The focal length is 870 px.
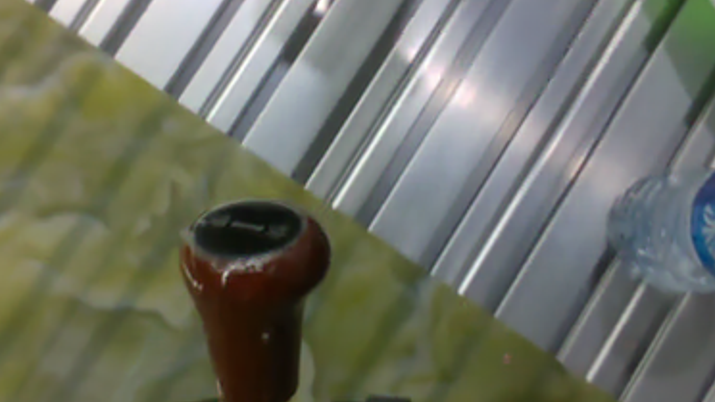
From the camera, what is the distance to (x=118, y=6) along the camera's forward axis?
1.451 ft

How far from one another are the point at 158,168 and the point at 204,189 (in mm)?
26

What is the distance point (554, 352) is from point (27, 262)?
27.4cm

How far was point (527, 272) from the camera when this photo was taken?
0.463 metres

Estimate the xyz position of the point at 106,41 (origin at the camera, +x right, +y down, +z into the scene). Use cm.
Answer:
(-13.0, -8.3, 44.1)

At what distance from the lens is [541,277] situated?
0.464 m

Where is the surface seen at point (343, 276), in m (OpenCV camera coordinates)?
(-0.008, 0.039, 0.448)

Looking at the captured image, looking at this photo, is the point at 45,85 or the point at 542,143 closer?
the point at 45,85

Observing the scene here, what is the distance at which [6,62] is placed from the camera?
432 millimetres

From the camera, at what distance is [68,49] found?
0.436 metres

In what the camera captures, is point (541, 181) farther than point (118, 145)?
Yes

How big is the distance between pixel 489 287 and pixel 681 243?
104mm

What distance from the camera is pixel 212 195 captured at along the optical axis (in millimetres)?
442

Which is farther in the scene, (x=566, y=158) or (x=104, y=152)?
(x=566, y=158)

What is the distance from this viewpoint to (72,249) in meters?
0.432

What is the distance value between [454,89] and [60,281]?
22.7 cm

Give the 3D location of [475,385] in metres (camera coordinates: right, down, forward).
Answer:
(0.060, 0.095, 0.455)

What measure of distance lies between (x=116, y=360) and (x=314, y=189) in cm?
13.2

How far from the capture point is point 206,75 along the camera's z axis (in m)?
0.446

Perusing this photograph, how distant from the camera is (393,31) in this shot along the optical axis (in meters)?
0.460

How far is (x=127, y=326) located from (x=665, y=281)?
0.881 ft
